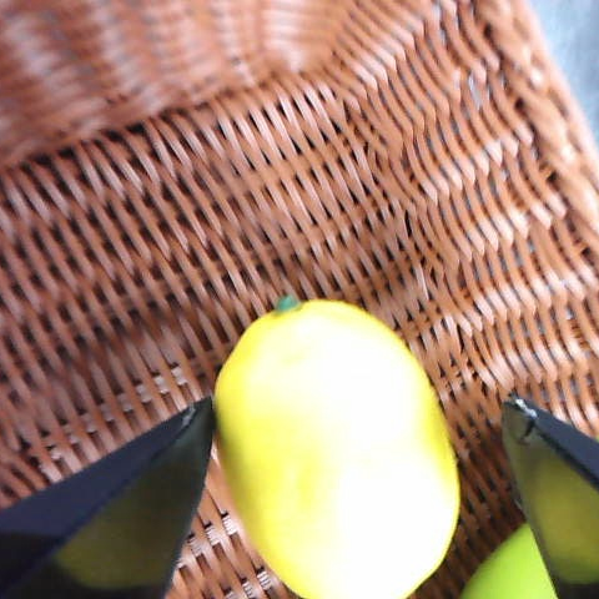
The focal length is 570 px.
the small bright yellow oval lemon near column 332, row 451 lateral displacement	6 mm left
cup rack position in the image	not in this picture
